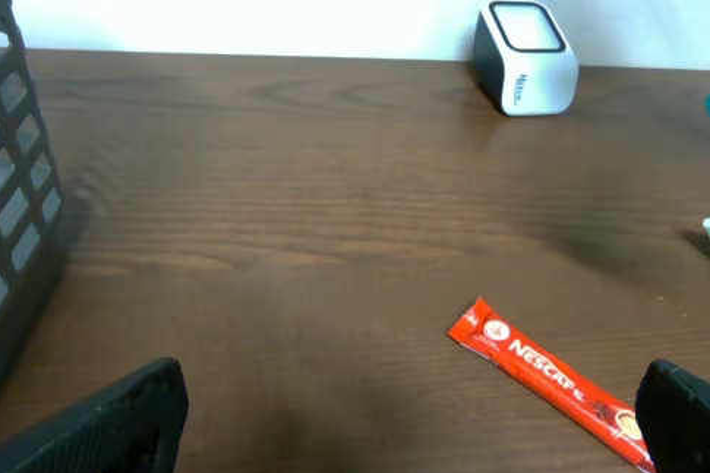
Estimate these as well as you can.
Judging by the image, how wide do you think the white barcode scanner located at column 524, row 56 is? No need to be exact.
approx. 12 cm
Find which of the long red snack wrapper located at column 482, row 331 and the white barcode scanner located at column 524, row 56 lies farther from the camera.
the white barcode scanner
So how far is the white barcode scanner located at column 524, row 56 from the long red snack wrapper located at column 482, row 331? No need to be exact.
approx. 31 cm
